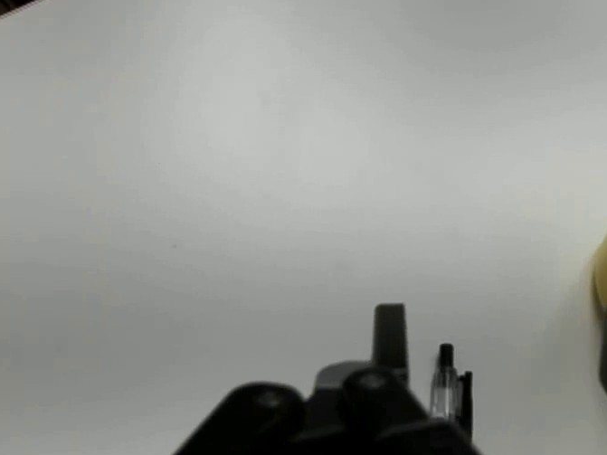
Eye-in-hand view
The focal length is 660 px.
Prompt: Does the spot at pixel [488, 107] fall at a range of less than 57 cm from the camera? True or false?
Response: True

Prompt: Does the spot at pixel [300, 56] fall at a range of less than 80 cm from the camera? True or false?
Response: True

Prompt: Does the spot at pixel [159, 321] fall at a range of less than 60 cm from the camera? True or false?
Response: True

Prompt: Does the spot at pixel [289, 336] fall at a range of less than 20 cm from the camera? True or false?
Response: False

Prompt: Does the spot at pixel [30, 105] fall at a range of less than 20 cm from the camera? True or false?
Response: False

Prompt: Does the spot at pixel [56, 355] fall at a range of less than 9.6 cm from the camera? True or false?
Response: False

